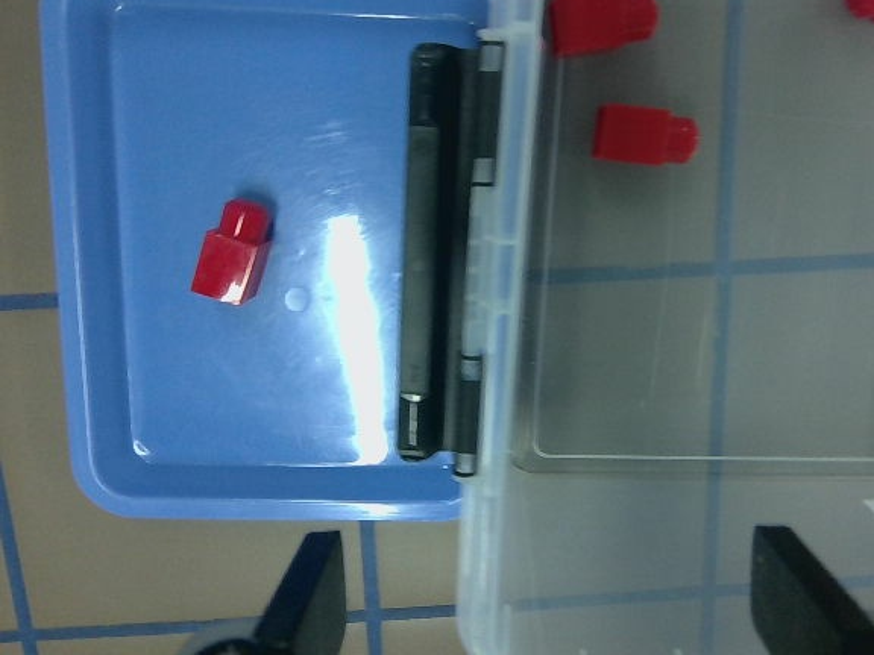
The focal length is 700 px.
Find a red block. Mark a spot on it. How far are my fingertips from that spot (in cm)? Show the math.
Where the fingertips would meet: pixel (544, 546), depth: about 16.0 cm
Red block: pixel (234, 252), depth: about 40.6 cm
Ahead = object depth - fingertip depth = 40.6 - 16.0 = 24.6 cm
Right of the fingertips: about -15.9 cm
Down from the fingertips: about -8.1 cm
Total distance = sqrt(ahead^2 + right^2 + down^2) = sqrt(24.6^2 + (-15.9)^2 + (-8.1)^2) = 30.4 cm
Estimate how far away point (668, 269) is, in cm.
45.0
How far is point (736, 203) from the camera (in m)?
0.444
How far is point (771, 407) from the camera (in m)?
0.474
